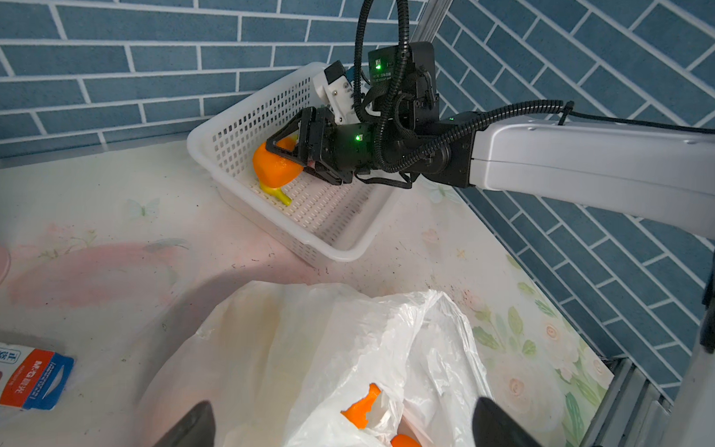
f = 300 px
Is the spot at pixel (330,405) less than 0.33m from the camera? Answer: Yes.
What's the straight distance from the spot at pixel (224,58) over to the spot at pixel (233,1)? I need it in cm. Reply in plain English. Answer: A straight line from the spot at pixel (224,58) to the spot at pixel (233,1) would be 7.9cm long.
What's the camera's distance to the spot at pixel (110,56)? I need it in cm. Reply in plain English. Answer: Measured from the camera, the spot at pixel (110,56) is 37.5cm away.
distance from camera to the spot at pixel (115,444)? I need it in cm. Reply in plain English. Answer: The distance between the lens and the spot at pixel (115,444) is 27.0cm.
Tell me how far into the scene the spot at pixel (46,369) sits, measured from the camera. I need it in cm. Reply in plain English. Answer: The range from the camera to the spot at pixel (46,369) is 26.9cm.
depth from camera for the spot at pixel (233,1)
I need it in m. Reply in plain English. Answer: The spot at pixel (233,1) appears at a camera distance of 0.422m.
